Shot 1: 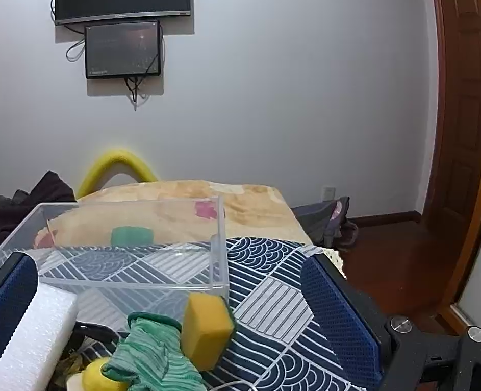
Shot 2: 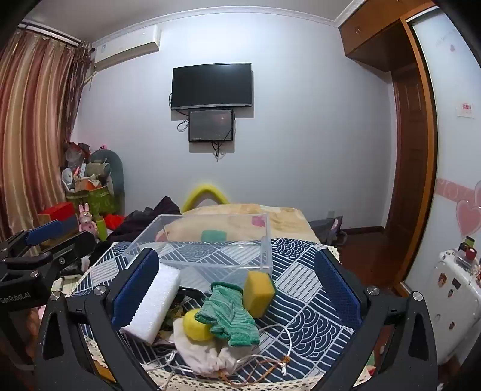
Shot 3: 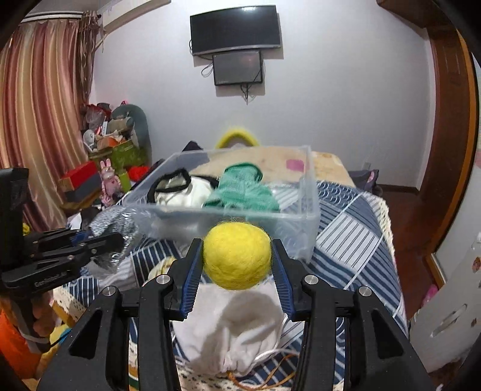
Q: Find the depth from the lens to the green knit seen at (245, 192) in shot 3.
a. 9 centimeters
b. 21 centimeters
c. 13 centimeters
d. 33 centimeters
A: b
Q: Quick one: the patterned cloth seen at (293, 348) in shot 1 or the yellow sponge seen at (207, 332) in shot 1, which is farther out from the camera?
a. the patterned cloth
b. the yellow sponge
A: a
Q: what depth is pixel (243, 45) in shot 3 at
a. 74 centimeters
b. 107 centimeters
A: b
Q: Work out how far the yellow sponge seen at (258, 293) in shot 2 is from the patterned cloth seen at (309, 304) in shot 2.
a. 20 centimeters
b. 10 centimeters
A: b
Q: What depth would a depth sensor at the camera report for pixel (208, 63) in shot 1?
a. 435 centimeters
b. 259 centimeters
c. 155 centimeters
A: c
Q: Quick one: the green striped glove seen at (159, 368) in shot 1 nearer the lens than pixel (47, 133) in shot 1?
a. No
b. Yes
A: b
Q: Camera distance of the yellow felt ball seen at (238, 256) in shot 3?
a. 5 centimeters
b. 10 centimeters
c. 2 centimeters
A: b
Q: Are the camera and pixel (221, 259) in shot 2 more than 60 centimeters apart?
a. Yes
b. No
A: b
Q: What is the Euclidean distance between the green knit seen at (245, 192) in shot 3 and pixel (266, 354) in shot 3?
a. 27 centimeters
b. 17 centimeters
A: b
